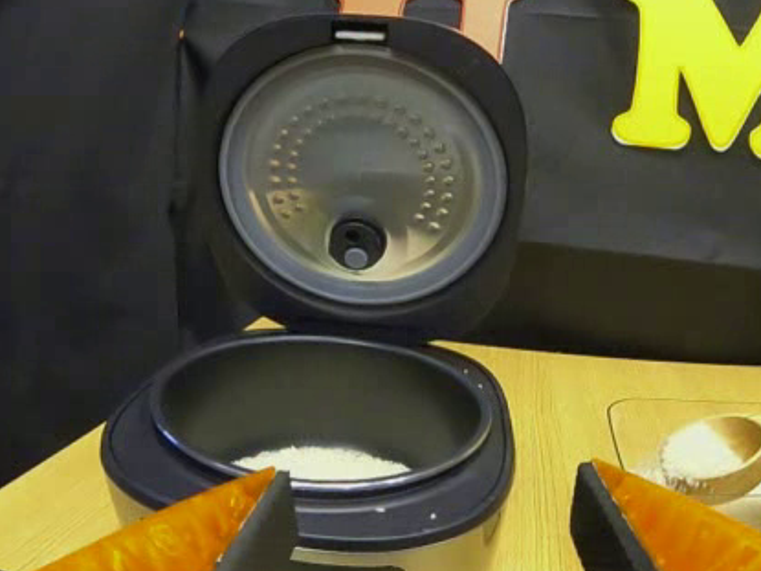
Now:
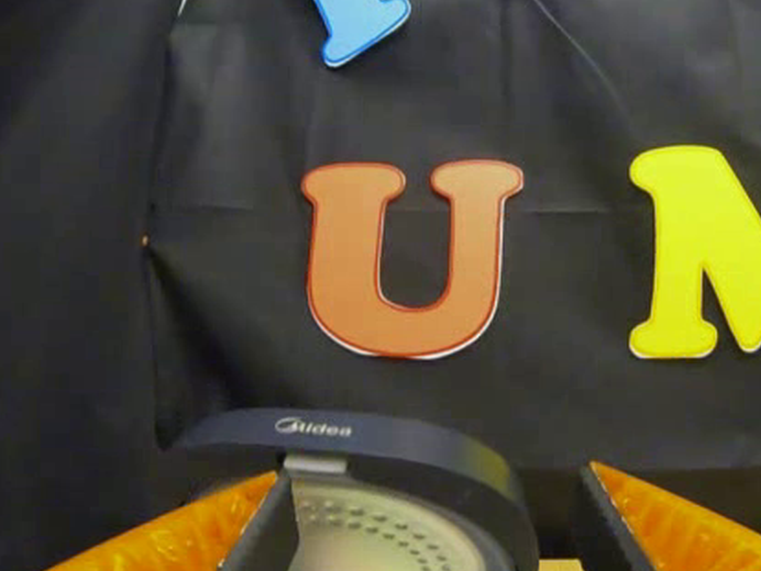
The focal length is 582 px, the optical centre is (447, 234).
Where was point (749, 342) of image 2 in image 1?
[718, 142]
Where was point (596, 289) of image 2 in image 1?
[586, 80]
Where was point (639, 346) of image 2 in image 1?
[620, 132]
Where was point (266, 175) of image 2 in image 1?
out of view
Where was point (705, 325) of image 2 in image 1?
[679, 121]
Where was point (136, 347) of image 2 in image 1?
[161, 136]
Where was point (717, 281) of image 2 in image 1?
[692, 84]
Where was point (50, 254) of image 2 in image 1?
[94, 45]
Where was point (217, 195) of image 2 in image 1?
[253, 0]
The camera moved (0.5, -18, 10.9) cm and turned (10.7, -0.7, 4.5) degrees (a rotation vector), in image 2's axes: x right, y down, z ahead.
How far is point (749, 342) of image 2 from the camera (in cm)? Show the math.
Match in image 1: (718, 142)
Lens distortion: too large to triangulate
Estimated depth ≈ 62.4 cm
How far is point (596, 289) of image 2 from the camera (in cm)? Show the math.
Match in image 1: (586, 80)
Lens distortion: too large to triangulate
Estimated depth ≈ 69.2 cm
